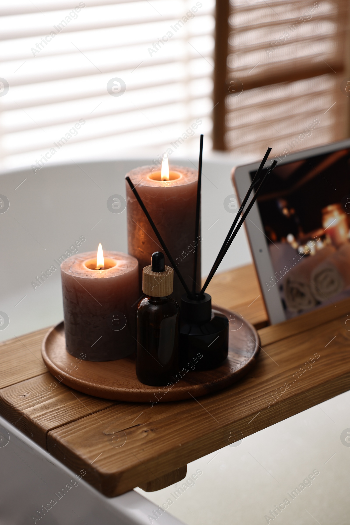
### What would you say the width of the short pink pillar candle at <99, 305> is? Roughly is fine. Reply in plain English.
About 7 centimeters across.

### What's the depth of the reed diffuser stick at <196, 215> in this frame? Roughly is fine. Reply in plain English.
The camera is 77 centimeters from the reed diffuser stick at <196, 215>.

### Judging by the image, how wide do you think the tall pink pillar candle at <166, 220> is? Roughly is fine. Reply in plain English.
I'd put it at 6 centimeters.

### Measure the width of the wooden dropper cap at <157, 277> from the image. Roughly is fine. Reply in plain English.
Just about 3 centimeters.

